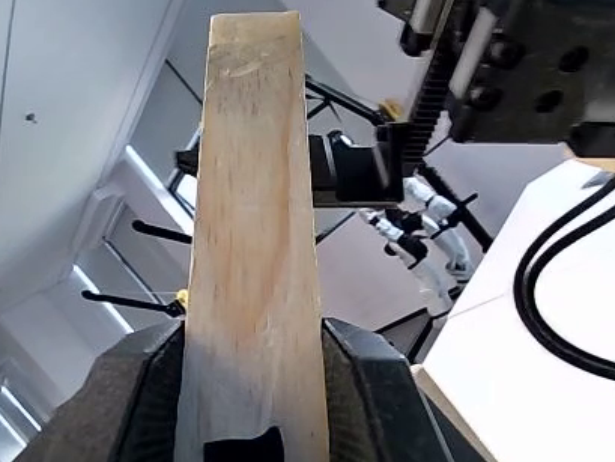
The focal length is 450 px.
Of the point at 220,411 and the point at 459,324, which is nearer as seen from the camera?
the point at 220,411

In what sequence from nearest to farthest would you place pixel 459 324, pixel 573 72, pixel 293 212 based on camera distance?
1. pixel 293 212
2. pixel 573 72
3. pixel 459 324

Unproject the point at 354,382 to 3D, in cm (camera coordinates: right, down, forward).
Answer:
(0.7, 2.3, 6.7)

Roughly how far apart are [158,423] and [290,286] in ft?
0.126

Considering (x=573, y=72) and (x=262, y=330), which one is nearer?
(x=262, y=330)

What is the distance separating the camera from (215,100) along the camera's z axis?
125 mm

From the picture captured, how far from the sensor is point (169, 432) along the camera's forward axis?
0.234 feet

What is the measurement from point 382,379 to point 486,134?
0.107 metres

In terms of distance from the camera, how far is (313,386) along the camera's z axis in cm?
8.1

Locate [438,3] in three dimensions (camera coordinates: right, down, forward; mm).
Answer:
(40, -71, 161)

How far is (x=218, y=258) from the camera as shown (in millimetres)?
97

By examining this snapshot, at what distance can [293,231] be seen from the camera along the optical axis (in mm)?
103

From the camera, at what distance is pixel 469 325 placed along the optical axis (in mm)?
762

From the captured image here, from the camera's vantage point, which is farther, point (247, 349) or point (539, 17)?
point (539, 17)

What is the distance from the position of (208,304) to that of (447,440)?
0.169 ft

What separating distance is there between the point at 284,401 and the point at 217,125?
0.239ft

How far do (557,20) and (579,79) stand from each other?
0.019m

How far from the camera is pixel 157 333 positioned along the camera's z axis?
8.0 centimetres

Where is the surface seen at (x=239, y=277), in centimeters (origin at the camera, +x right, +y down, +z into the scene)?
(-1.4, 1.0, 9.5)

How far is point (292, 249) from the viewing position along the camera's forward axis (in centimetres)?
10.0

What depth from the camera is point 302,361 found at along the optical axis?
8.4cm

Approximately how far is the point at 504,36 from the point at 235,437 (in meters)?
0.123

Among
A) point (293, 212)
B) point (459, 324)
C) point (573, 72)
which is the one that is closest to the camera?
point (293, 212)
